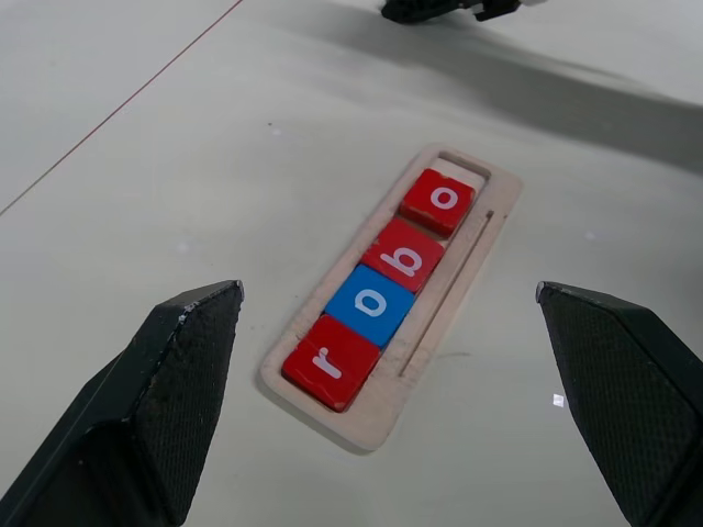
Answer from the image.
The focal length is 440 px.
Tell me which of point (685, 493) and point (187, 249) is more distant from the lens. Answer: Point (187, 249).
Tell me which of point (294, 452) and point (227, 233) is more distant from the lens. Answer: Point (227, 233).
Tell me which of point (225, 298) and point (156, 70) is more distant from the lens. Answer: Point (156, 70).
